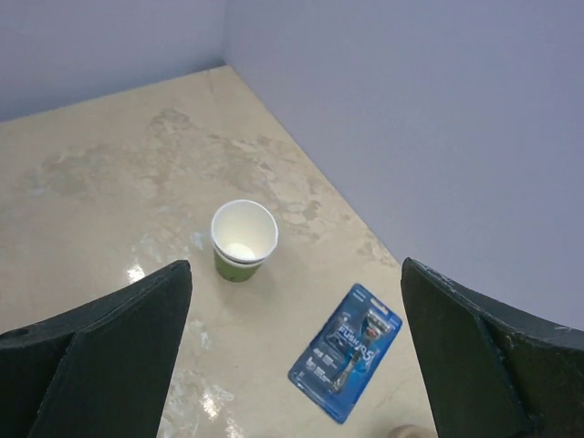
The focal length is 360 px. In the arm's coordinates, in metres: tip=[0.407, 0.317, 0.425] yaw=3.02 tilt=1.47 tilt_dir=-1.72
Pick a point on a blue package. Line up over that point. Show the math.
Blue package: at (333, 370)
Where the gripper would land: (212, 399)
Error right in the picture ≈ 0.171 m
Error up in the picture ≈ 0.046 m
Picture right, in the arm's axes = (cos(yaw), sin(yaw)) = (cos(3.02), sin(3.02)) = (-0.993, 0.121)
Picture up, in the arm's axes = (-sin(yaw), cos(yaw)) = (-0.121, -0.993)
Move = error right × picture right + error up × picture up = 0.171 × (-0.993, 0.121) + 0.046 × (-0.121, -0.993) = (-0.175, -0.025) m
New position = tip + move = (0.407, 0.317) + (-0.175, -0.025) = (0.232, 0.292) m
Length of the move = √((-0.175)² + (-0.025)²) = 0.177 m
Lined up before the move (within 0.02 m)? 0.177 ≥ 0.02, so no
